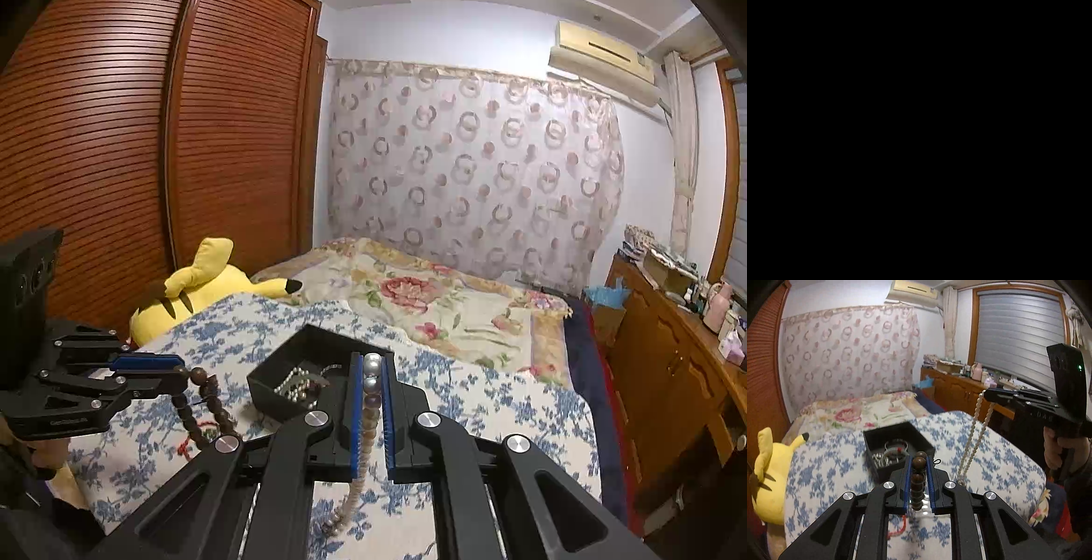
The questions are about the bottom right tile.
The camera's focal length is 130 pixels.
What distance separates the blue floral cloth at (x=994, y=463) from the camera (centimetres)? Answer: The blue floral cloth at (x=994, y=463) sits 32 centimetres from the camera.
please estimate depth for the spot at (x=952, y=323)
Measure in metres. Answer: From the lens, the spot at (x=952, y=323) is about 1.69 metres away.
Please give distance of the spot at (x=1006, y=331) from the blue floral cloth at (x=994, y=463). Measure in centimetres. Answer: The blue floral cloth at (x=994, y=463) lies at a distance from the spot at (x=1006, y=331) of about 187 centimetres.
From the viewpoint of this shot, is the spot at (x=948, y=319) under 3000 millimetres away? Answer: Yes
